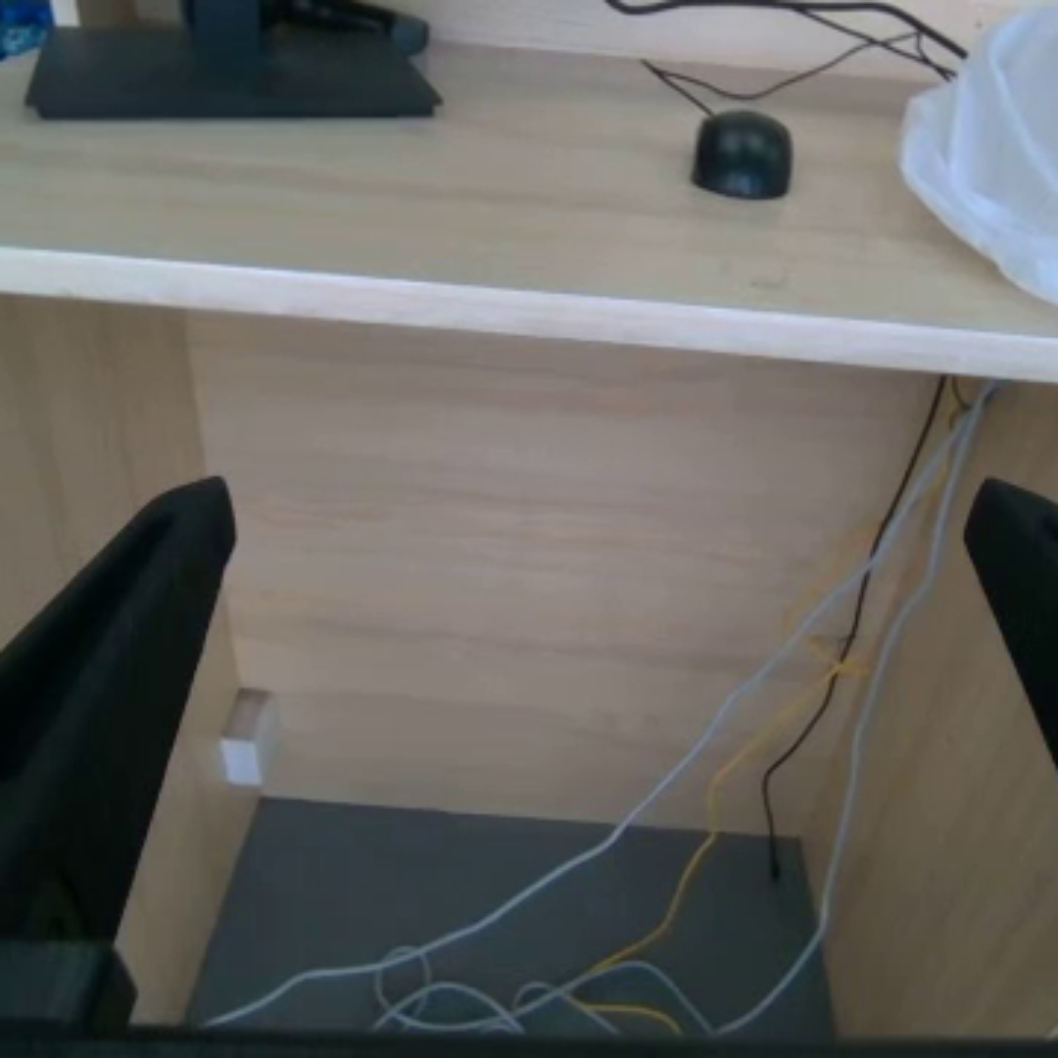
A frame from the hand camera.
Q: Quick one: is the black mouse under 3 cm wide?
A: no
